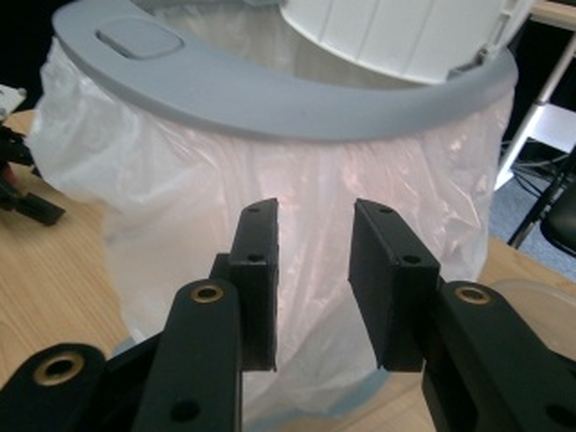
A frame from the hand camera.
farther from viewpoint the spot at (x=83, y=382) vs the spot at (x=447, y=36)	The spot at (x=447, y=36)
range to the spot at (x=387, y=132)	0.122 meters
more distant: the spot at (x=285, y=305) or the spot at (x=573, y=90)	The spot at (x=573, y=90)
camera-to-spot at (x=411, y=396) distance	0.311 meters
